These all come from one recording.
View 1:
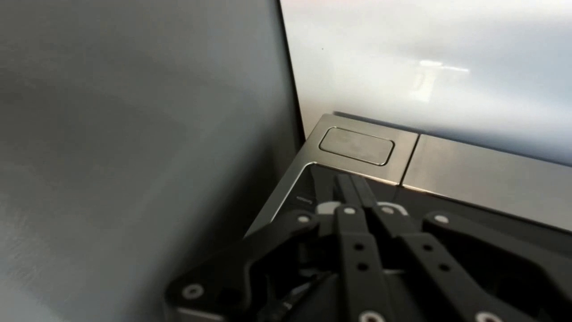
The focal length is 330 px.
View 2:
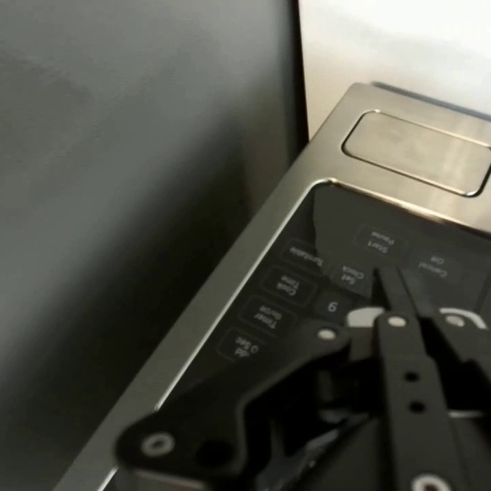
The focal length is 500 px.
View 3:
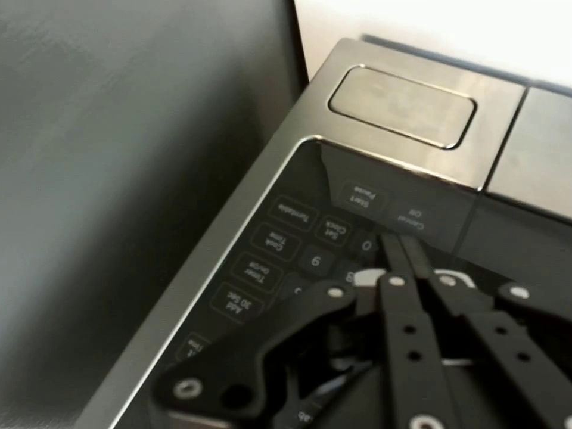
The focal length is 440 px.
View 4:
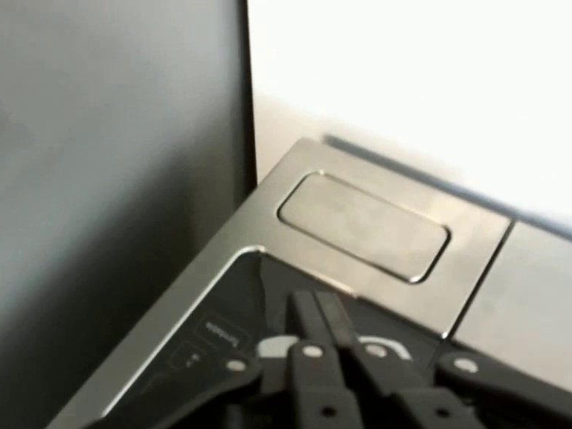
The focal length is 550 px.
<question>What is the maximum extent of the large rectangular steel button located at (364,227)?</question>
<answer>The actual length of the large rectangular steel button located at (364,227) is close to 63 mm.</answer>
